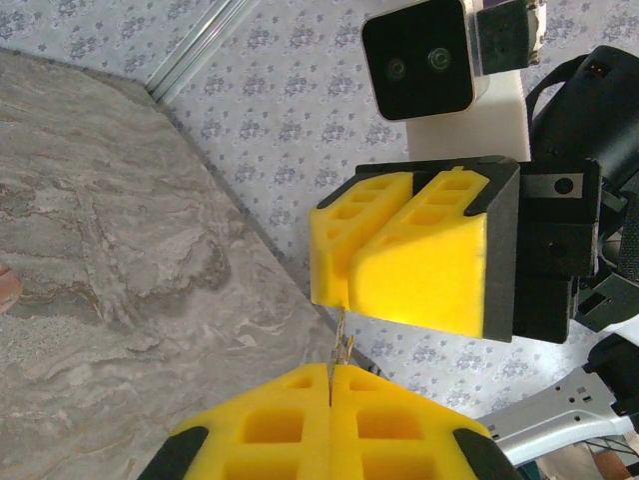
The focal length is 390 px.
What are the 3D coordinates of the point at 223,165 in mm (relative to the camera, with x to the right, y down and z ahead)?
(-185, -146, 768)

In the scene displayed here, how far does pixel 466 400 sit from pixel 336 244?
0.766 m

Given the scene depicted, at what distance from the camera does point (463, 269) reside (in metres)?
0.088

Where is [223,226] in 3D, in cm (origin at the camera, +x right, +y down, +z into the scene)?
(-16.6, -2.4, 69.1)

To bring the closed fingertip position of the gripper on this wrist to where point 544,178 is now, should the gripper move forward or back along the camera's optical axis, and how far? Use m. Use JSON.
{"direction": "forward", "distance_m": 0.031}

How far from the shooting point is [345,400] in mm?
73

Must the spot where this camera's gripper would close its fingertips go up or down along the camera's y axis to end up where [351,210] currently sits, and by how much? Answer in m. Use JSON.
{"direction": "up", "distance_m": 0.043}

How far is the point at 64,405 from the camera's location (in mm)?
319

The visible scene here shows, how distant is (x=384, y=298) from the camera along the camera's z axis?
0.087 meters

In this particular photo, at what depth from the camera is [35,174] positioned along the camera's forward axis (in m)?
0.433

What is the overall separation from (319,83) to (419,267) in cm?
66.9

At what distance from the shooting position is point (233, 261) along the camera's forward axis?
0.648 meters

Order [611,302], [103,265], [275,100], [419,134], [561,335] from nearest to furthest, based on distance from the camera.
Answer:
[561,335] < [419,134] < [611,302] < [103,265] < [275,100]

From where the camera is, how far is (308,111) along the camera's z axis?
707 millimetres

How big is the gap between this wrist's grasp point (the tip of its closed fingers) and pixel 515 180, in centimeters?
7.7

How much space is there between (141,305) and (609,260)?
431 mm

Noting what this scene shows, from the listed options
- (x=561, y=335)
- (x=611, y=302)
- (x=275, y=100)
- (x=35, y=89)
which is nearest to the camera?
(x=561, y=335)

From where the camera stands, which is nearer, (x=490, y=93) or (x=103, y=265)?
(x=490, y=93)

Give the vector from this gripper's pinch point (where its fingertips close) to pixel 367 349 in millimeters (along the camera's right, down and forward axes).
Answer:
(97, 179, 672)

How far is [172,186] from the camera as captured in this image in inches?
25.05

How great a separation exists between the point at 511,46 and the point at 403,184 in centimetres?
5.7

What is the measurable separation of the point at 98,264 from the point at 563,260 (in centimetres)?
44.5

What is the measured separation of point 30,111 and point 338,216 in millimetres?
541

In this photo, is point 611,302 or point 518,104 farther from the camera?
point 611,302

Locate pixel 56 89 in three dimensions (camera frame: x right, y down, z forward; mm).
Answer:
(-369, -213, 548)

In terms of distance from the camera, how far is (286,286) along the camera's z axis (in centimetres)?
74.6

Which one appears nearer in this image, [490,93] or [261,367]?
[490,93]
